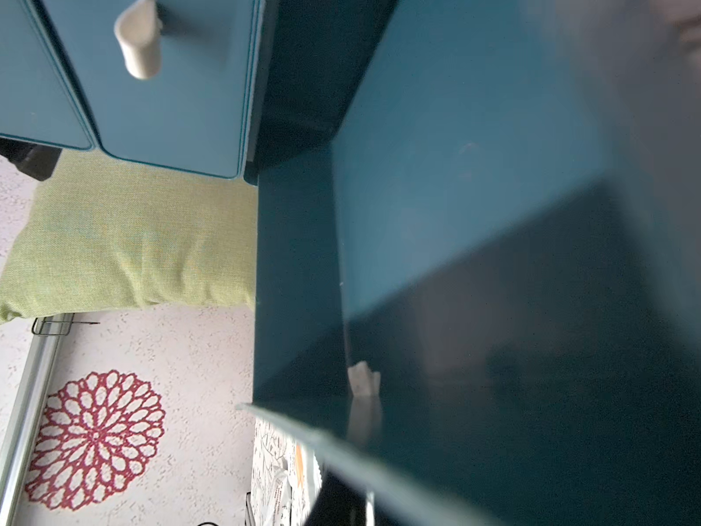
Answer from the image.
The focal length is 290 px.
Operator: Less than 140 cm from the camera: is that where point 152,394 is?
Robot: Yes.
Operator: Find the distance between point 541,148 and the camera.
Robot: 6.5 cm.
Operator: What's the range from the camera to point 320,320?
Robot: About 19.1 cm.
Operator: In this photo, does point 200,385 lie less than 40 cm from the point the shot was taken from?
Robot: No.
Operator: How much farther from the viewer is point 133,205 than point 267,226?
Robot: By about 30.5 cm.
Operator: Distance of point 110,504 from the lens?
Robot: I'd estimate 57.0 cm.
